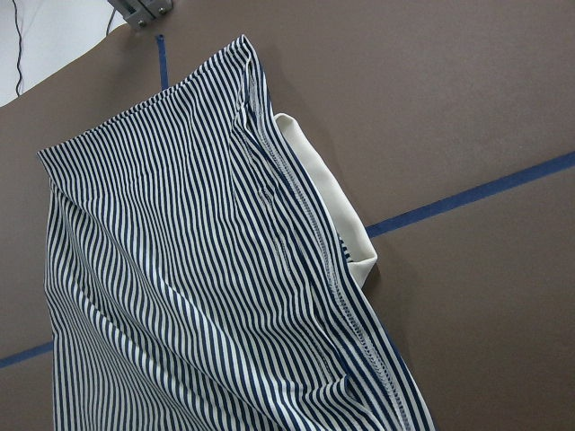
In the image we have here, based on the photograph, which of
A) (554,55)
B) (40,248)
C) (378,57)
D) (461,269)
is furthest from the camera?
(40,248)

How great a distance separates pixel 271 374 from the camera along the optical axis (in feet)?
1.028

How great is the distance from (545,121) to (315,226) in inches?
7.28

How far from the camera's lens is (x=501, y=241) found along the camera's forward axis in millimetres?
285

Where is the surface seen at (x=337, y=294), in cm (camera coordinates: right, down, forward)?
(3.5, 5.8, 30.1)

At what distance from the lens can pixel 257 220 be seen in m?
0.369

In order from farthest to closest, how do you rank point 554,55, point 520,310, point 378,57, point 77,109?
point 77,109
point 378,57
point 554,55
point 520,310

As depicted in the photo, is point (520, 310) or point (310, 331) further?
point (310, 331)

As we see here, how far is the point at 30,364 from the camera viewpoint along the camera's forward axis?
0.433m

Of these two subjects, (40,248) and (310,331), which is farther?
(40,248)

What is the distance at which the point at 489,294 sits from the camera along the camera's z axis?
278mm

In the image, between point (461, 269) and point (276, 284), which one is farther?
point (276, 284)

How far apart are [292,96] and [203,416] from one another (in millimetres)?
296

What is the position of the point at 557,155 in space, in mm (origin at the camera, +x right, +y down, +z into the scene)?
(187, -41, 289)

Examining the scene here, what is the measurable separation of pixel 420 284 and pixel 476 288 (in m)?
0.037

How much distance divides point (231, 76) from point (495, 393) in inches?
14.56

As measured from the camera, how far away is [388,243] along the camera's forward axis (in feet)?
1.050

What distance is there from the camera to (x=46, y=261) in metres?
0.467

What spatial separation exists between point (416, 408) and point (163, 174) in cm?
32.2

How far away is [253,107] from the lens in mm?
405

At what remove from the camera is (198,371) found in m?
0.338

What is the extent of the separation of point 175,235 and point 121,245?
6.2cm

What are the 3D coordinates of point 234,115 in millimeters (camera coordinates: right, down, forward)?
(-55, -100, 422)
